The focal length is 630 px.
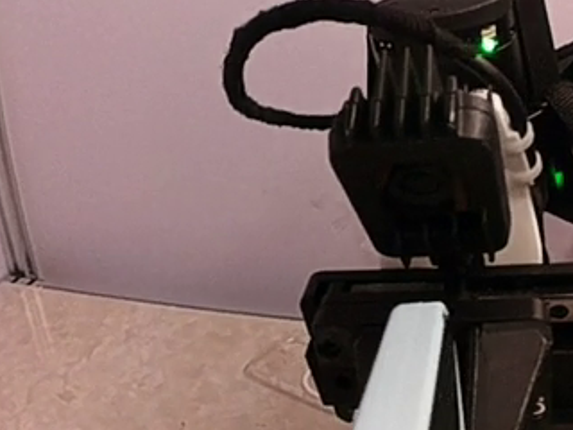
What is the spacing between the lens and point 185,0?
25.62 inches

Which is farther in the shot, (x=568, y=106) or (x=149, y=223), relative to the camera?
(x=149, y=223)

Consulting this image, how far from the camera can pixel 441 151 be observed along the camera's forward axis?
0.122m

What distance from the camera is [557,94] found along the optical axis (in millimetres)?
230

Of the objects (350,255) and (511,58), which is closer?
(511,58)

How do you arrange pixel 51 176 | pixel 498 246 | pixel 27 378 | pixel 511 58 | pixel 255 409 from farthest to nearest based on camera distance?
pixel 51 176 → pixel 27 378 → pixel 255 409 → pixel 511 58 → pixel 498 246

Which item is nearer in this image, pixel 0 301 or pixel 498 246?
pixel 498 246

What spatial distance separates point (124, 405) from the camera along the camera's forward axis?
0.555 m

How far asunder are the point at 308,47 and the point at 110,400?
0.395 metres

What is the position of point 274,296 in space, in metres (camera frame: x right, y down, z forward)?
(-0.015, 0.098, 0.760)

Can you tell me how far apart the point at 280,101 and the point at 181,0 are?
15.5cm

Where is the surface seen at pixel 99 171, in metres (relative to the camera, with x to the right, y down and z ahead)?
(-0.236, -0.054, 0.774)

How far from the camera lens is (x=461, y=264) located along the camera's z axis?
179 millimetres

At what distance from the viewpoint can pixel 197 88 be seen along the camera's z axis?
2.253 feet

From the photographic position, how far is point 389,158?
0.416ft

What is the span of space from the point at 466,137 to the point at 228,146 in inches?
23.42

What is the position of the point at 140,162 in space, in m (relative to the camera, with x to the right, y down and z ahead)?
(-0.176, -0.063, 0.748)

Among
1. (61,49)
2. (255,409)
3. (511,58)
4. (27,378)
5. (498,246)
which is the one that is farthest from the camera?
(61,49)

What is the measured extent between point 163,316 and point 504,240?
59.2 centimetres

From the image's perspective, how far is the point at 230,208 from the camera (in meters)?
0.732

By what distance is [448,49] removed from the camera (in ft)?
0.454

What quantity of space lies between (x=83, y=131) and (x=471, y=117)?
27.89 inches

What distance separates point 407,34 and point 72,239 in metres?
0.766
